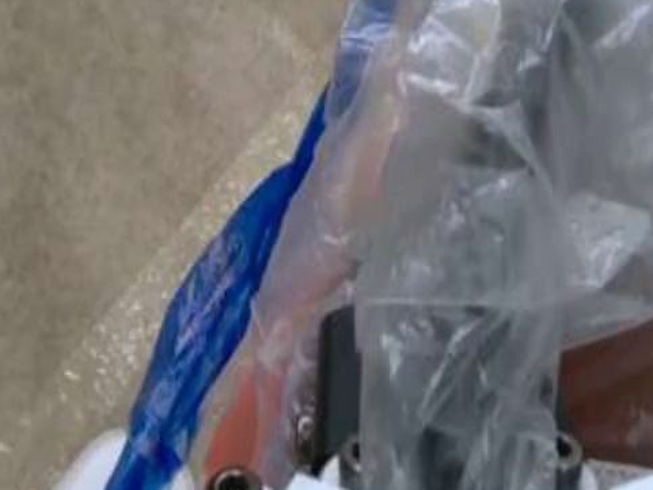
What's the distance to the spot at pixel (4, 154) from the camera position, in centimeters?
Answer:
53.7 centimeters
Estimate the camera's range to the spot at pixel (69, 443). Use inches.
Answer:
17.3 inches
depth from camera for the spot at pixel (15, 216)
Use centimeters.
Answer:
51.2 centimeters
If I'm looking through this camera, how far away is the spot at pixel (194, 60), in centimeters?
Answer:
70.4 centimeters
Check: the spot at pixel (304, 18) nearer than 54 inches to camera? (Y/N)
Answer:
Y
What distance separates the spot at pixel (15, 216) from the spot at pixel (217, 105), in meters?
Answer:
0.230 meters
